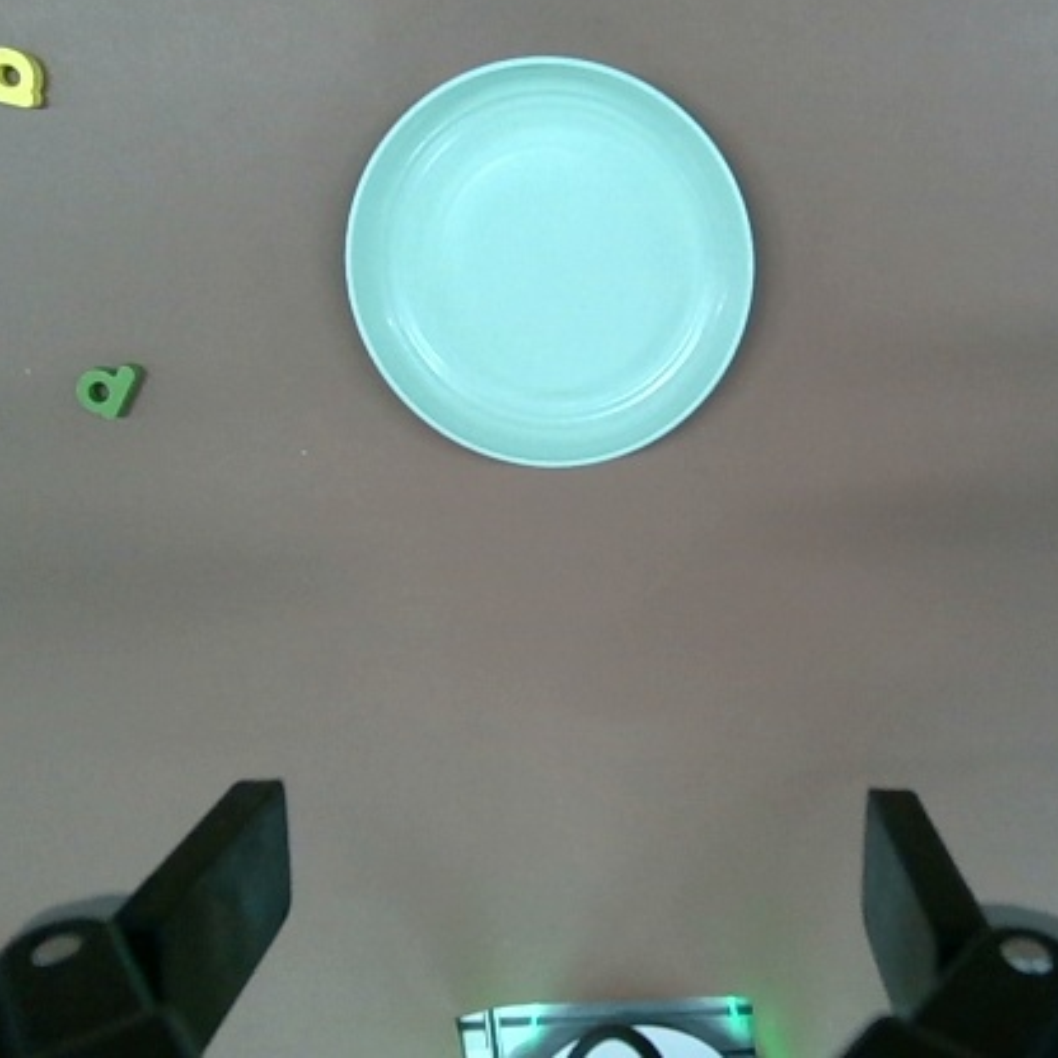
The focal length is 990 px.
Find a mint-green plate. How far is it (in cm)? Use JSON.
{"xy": [550, 263], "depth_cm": 49.9}
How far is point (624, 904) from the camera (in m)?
0.631
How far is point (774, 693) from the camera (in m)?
0.584
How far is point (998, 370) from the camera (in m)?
0.525
